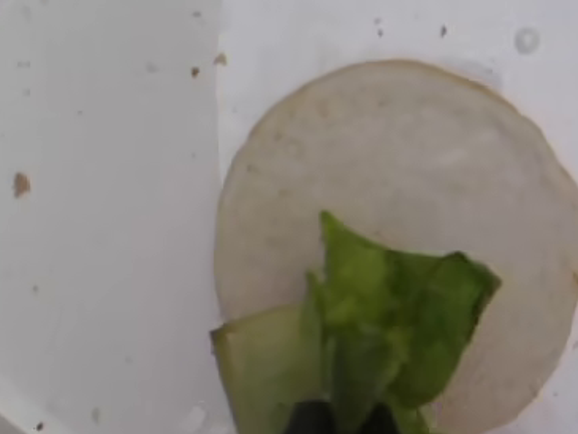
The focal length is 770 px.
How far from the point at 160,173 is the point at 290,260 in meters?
0.044

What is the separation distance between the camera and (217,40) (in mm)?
204

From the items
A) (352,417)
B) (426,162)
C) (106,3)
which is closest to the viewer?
(352,417)

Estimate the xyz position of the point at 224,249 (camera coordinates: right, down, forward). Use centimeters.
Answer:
(-1.7, 0.8, 20.1)

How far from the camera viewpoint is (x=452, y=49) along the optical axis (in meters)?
0.194

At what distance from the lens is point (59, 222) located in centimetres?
21.9

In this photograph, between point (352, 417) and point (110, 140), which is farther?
point (110, 140)

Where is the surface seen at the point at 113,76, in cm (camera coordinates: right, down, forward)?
(-4.6, -3.7, 21.0)

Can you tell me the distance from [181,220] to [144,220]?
0.010 m

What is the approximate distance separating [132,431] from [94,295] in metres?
0.041

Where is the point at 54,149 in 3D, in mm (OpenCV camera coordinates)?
(-63, -18, 216)

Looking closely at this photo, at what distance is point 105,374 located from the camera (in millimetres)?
224

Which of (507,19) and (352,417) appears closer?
(352,417)

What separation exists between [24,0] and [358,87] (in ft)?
0.303

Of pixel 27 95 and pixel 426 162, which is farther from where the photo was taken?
pixel 27 95

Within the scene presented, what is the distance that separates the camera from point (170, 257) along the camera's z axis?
21.5 centimetres

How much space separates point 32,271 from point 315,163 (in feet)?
0.292

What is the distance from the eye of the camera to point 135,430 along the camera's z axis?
0.225 meters

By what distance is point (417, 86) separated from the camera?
0.185 m

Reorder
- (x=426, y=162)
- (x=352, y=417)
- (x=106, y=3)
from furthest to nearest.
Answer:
1. (x=106, y=3)
2. (x=426, y=162)
3. (x=352, y=417)

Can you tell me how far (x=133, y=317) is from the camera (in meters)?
0.220

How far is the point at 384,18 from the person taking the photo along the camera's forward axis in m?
0.196
